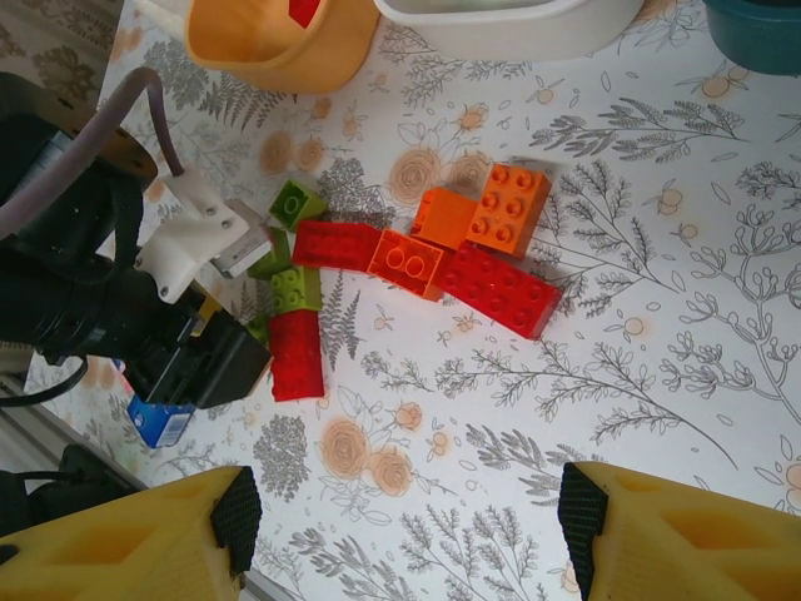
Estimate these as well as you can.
What's the approach-axis offset to the orange brick at pixel (516,190) from the fingertips? Use a full sentence. The axial distance from the jaws to the orange brick at pixel (516,190) is 20.8 centimetres.
how much do i slide the jaws over and up or down so they're lined up on the orange brick at pixel (516,190)
Use a full sentence. The end effector points straight at the orange brick at pixel (516,190) after shifting 6.4 centimetres to the right and 1.0 centimetres up.
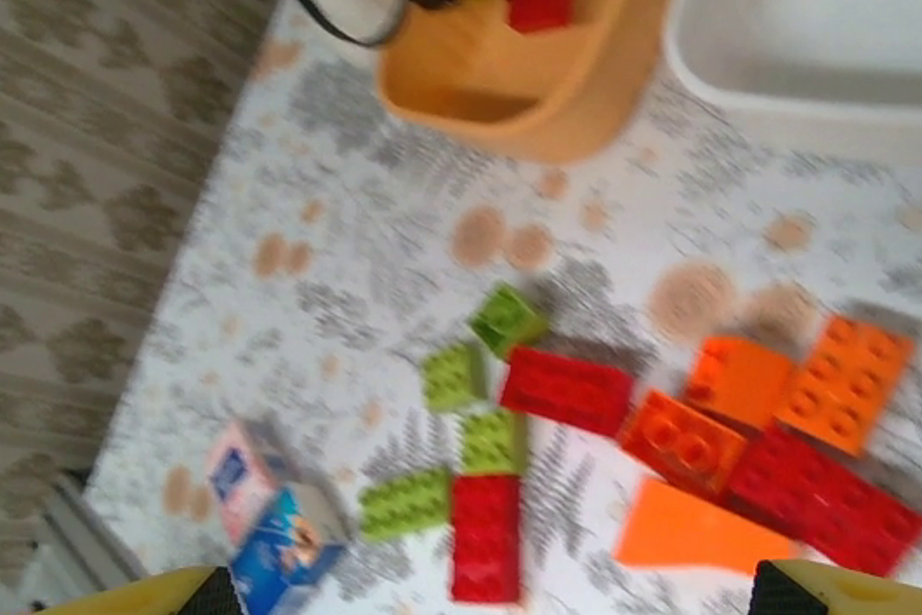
What's the approach-axis offset to the red lego at pixel (570,390) from the fingertips? Use a full sentence. The axial distance from the jaws to the red lego at pixel (570,390) is 21.5 centimetres.
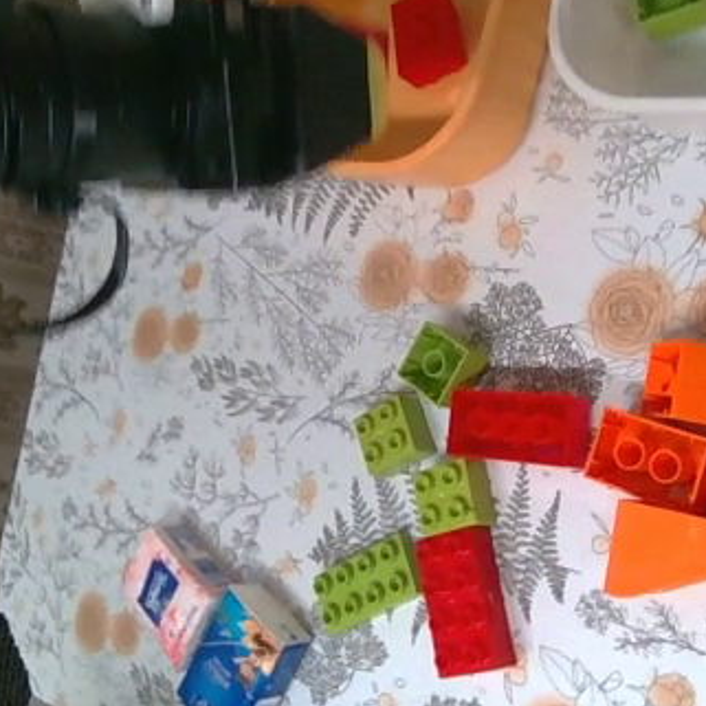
What's the approach-axis offset to the green brick at pixel (377,579) from the fingertips? Use a full sentence. The axial distance from the jaws to the green brick at pixel (377,579) is 26.9 centimetres.
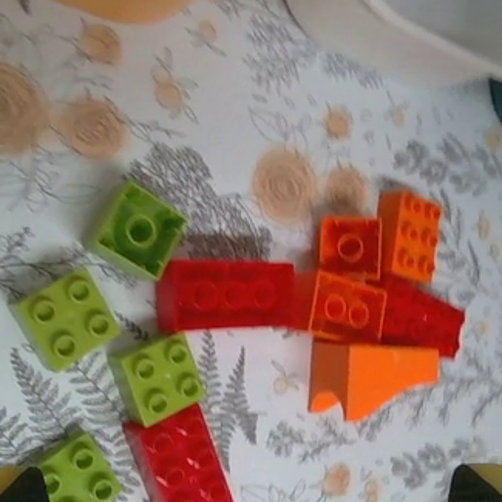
What's the approach-axis offset to the lime brick at pixel (65,318) from the fingertips? Use a full sentence. The axial distance from the jaws to the lime brick at pixel (65,318) is 13.9 centimetres.
